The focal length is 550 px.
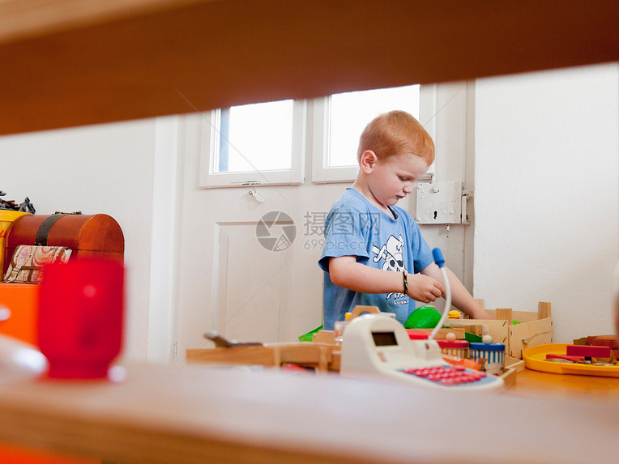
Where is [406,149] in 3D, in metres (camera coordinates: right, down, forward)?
(0.23, -0.20, 1.32)

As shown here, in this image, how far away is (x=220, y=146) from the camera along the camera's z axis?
1.87 m

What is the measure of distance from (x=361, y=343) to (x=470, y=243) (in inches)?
40.3

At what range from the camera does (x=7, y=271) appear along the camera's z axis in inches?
71.3

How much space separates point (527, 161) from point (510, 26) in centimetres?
123

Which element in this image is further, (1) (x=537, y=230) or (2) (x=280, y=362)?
(1) (x=537, y=230)

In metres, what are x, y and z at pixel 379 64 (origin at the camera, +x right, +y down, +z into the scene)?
(0.04, -0.08, 0.28)

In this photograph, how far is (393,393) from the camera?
247mm

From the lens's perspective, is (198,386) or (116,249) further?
(116,249)

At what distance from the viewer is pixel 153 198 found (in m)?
1.96

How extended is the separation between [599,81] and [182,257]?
1419 mm

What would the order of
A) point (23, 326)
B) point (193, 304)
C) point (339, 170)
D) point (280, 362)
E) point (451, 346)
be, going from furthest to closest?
1. point (193, 304)
2. point (339, 170)
3. point (23, 326)
4. point (451, 346)
5. point (280, 362)

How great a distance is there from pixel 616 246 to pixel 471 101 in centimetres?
53

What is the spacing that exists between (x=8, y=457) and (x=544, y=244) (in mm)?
1185

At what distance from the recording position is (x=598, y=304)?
1.28m

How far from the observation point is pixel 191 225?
195cm

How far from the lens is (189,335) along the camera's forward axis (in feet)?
6.38

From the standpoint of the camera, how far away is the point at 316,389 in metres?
0.26

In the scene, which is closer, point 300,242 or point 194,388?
point 194,388

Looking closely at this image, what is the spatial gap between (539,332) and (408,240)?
40cm

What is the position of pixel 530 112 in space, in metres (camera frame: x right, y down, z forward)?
(0.55, -0.30, 1.38)

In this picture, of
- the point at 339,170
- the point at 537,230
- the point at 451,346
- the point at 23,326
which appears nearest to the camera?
the point at 451,346

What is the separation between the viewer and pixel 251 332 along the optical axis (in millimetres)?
1809
